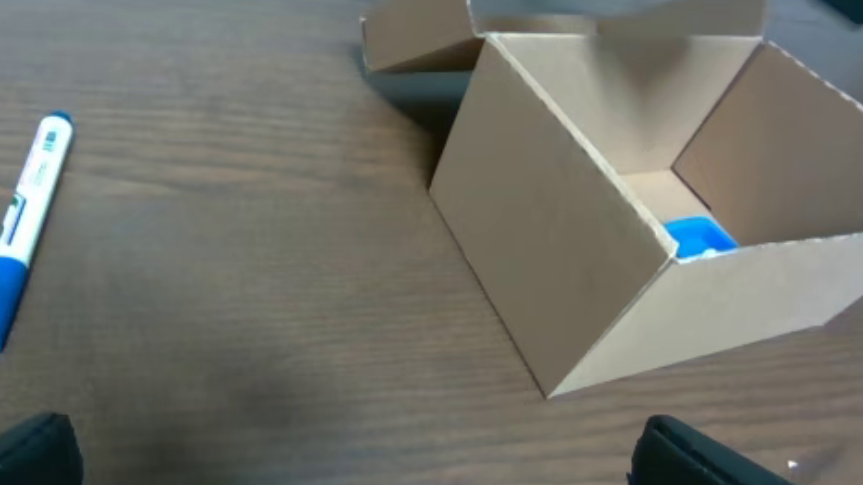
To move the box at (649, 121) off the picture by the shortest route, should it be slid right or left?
right
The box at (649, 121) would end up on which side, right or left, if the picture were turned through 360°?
right
